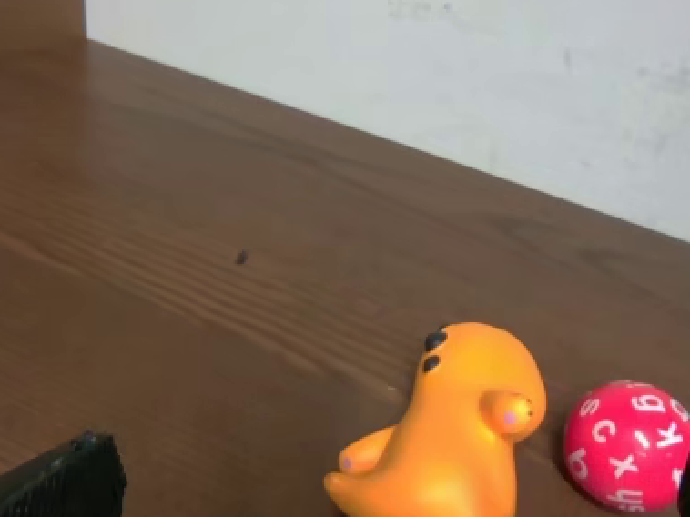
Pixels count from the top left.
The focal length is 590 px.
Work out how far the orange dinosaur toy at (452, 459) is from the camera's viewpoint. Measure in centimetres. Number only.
22.6

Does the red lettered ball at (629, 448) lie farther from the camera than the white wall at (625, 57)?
No

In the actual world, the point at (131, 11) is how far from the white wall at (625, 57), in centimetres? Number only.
52.1

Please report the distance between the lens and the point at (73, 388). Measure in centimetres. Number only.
30.5

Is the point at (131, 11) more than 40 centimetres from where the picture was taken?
Yes

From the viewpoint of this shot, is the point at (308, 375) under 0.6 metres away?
Yes

